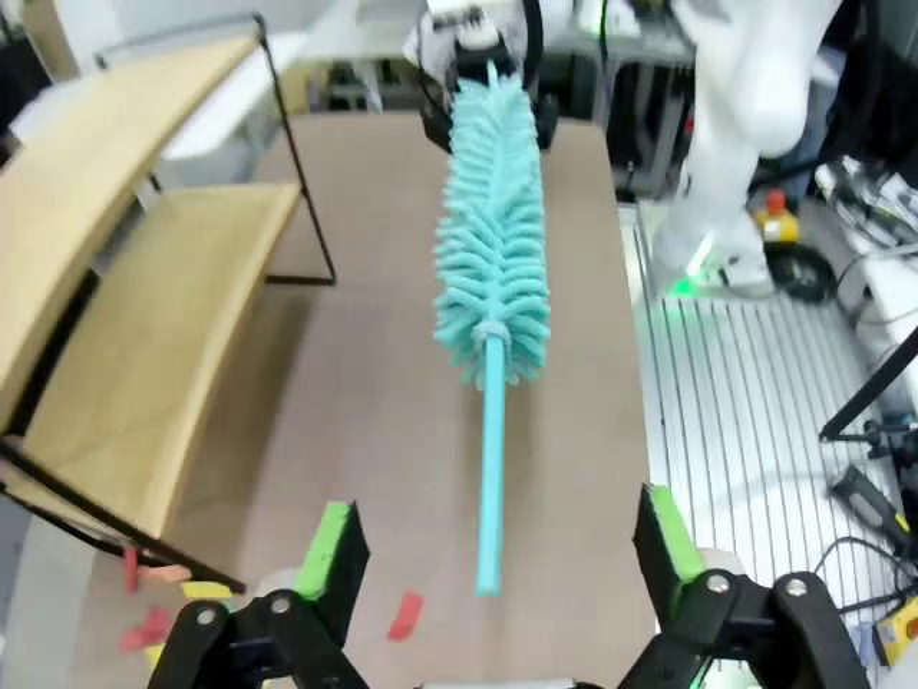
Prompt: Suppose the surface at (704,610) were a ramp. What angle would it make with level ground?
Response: 33 degrees

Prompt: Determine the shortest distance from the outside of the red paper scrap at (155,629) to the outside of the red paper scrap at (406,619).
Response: 23 cm

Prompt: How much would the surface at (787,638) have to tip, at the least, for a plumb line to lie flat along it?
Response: 3 degrees

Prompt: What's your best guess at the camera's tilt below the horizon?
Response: 55 degrees

